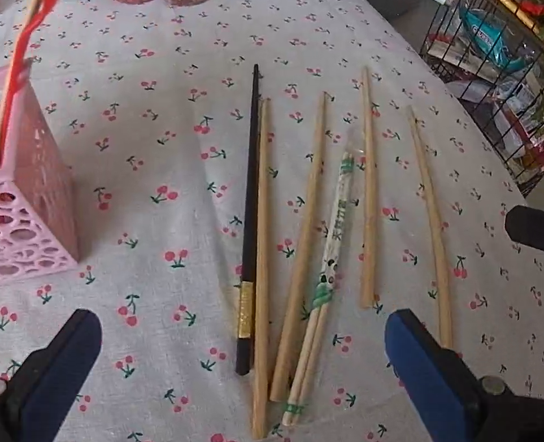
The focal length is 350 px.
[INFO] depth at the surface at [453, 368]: 76 mm
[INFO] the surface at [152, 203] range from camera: 210 mm
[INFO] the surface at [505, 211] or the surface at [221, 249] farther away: the surface at [505, 211]
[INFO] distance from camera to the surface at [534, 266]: 236 mm
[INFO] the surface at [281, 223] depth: 220 mm
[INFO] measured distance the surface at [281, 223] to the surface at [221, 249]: 42 mm
